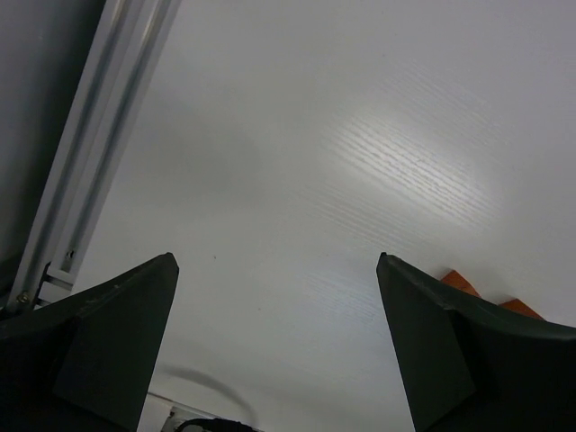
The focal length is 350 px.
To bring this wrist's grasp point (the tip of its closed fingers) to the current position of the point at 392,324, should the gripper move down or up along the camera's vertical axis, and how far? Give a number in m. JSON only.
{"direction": "down", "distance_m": 0.021}

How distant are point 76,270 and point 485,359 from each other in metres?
0.355

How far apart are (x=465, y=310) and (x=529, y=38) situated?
30.7 centimetres

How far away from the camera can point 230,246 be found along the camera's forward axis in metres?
0.328

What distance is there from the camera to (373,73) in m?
0.288

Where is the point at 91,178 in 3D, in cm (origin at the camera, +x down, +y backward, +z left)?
(-3.3, -30.9, 17.7)

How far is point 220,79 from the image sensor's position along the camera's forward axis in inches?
11.14

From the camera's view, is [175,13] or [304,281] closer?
[175,13]

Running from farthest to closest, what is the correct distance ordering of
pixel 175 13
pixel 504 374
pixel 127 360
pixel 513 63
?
pixel 513 63, pixel 175 13, pixel 127 360, pixel 504 374

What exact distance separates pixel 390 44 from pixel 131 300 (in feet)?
0.894

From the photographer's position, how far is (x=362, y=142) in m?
0.305

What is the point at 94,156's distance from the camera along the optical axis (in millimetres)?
304

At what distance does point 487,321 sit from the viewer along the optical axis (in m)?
0.073

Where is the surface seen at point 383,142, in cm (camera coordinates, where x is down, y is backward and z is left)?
(-6.4, -30.6, -8.0)

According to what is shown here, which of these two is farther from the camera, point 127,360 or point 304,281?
point 304,281

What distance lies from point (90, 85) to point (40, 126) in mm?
77

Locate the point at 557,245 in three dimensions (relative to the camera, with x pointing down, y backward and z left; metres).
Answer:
(0.029, -0.348, -0.265)

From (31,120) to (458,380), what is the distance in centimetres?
37.8

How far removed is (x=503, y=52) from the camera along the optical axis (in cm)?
28.9

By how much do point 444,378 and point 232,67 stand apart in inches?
10.46

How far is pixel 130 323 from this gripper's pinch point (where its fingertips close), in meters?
0.062

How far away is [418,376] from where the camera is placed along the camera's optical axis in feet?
0.336

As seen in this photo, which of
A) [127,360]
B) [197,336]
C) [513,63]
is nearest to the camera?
[127,360]

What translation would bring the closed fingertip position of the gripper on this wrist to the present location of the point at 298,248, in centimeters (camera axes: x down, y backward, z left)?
(1.2, -18.3, -1.3)

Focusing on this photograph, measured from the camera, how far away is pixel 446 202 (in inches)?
12.87

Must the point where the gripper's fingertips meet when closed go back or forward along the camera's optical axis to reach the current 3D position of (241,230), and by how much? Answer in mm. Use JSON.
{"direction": "forward", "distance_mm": 174}

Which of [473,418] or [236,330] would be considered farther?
[236,330]
